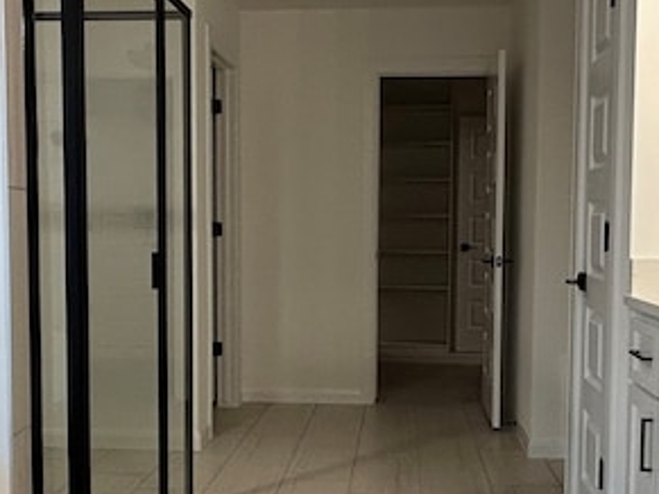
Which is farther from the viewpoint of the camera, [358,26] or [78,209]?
[358,26]

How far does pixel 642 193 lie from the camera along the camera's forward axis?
2419 millimetres

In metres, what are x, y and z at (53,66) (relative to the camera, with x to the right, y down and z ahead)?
(-0.71, -0.46, 2.27)

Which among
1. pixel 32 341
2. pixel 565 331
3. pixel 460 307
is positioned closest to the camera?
pixel 32 341

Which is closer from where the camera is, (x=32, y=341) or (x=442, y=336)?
(x=32, y=341)

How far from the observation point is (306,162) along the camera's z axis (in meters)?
5.36

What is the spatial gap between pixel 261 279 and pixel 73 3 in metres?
3.28

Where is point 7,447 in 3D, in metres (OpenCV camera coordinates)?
(-0.77, 0.48, 2.10)

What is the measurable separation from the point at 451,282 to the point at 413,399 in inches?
73.2

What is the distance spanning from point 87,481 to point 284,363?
3.14 metres

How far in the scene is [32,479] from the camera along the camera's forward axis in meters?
2.21

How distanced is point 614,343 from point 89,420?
149 centimetres

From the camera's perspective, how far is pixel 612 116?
8.61ft

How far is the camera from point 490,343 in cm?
480

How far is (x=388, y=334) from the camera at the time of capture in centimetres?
741

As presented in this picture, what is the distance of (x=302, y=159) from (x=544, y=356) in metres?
2.00

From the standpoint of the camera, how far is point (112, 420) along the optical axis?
262 centimetres

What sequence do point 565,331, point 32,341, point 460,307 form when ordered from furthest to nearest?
point 460,307 > point 565,331 > point 32,341

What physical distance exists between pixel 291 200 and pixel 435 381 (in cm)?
178

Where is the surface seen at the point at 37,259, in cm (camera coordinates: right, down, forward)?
(-74, 3, 223)

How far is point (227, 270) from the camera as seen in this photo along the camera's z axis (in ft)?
16.8

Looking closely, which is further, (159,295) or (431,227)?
(431,227)

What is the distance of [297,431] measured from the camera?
4.64 m
